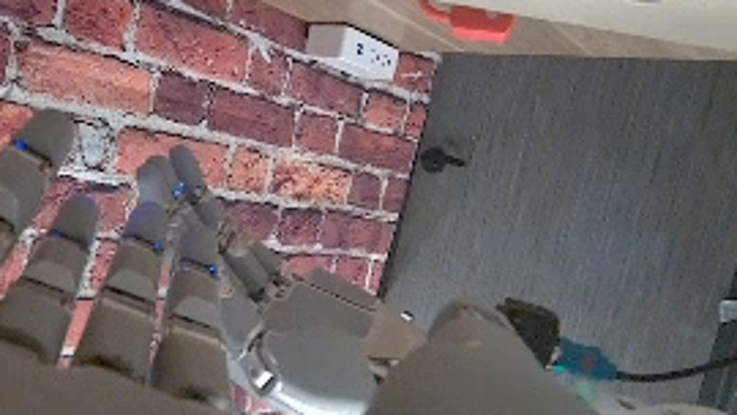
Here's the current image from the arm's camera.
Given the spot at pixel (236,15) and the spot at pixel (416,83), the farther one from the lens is the spot at pixel (416,83).
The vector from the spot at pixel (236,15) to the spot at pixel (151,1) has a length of 14.6 cm.
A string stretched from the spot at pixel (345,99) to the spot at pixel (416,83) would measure 16.5 cm.
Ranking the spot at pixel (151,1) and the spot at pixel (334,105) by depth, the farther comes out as the spot at pixel (334,105).
